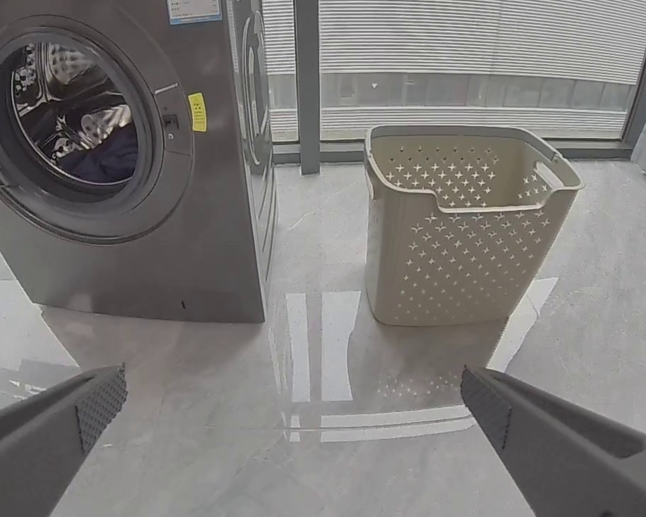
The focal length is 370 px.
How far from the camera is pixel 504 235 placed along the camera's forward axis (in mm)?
604

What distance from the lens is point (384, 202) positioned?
578 mm

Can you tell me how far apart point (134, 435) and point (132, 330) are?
24.2 cm

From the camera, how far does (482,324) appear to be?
2.560ft

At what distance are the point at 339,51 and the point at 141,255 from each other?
2.820ft

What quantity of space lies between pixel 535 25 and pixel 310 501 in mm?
1447

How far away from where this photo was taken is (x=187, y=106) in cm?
43.2

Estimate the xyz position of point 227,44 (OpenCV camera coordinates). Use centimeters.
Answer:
(-11.3, -25.6, 38.1)

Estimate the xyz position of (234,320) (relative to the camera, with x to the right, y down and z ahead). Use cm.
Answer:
(-18.1, 13.3, 75.6)

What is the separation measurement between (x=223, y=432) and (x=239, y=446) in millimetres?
39

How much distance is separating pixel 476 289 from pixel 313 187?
645 mm

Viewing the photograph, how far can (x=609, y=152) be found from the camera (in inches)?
53.64

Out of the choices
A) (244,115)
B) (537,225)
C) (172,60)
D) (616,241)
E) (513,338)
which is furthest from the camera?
(616,241)

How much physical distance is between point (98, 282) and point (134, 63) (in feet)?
1.56

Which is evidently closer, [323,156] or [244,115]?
[244,115]

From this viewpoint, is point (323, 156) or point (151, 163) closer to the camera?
point (151, 163)

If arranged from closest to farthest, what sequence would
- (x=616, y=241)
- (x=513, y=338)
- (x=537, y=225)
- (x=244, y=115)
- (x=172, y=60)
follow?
1. (x=172, y=60)
2. (x=244, y=115)
3. (x=537, y=225)
4. (x=513, y=338)
5. (x=616, y=241)

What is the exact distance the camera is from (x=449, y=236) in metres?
0.60

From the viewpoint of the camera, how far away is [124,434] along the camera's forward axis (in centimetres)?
58.0

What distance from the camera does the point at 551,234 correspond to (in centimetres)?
61.7

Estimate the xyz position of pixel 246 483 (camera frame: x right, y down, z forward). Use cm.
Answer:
(-11.3, 36.7, 54.6)

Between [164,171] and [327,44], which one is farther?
[327,44]

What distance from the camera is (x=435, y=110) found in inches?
48.26
